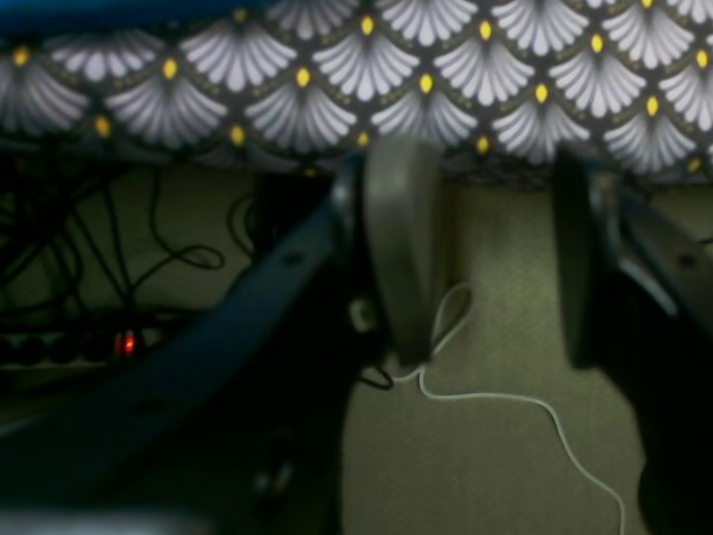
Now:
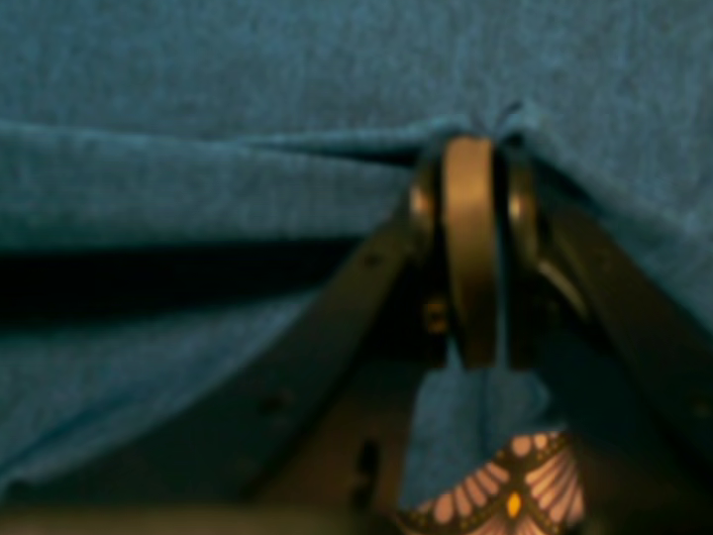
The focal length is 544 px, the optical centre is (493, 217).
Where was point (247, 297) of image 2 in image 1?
out of view
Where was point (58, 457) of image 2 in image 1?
out of view
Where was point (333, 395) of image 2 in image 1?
on the gripper
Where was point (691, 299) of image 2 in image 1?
out of view
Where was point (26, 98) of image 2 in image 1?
out of view
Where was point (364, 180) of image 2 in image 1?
out of view
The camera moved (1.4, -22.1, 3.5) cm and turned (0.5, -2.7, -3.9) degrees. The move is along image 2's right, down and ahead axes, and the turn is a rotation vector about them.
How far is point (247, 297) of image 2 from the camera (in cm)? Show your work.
In image 1: out of view, so can't triangulate
Estimated depth ≈ 13.5 cm
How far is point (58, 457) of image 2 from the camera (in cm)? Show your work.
In image 1: out of view, so can't triangulate
Estimated depth ≈ 12.6 cm
